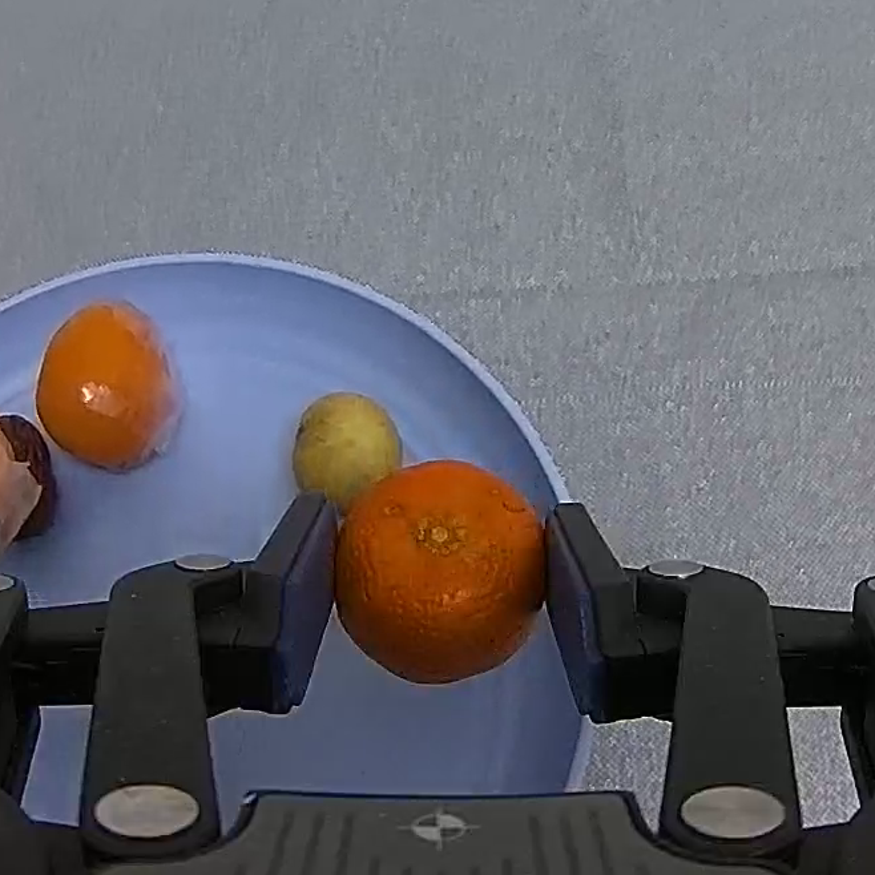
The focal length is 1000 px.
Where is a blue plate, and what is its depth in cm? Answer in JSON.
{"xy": [262, 338], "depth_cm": 25.2}
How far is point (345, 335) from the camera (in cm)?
24.5
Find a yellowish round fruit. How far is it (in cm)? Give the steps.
Pixel: (343, 434)
Edge pixels: (296, 480), (386, 412)
Span in pixels = √((386 - 296)² + (480 - 412)²) = 113 px
Physical span ≈ 2.6 cm
Depth = focal length × physical span / span in pixels = 1000 × 2.6 / 113 = 23.0 cm
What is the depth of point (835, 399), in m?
0.243
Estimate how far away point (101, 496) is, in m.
0.240
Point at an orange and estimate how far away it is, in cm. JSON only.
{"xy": [439, 565], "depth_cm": 13.5}
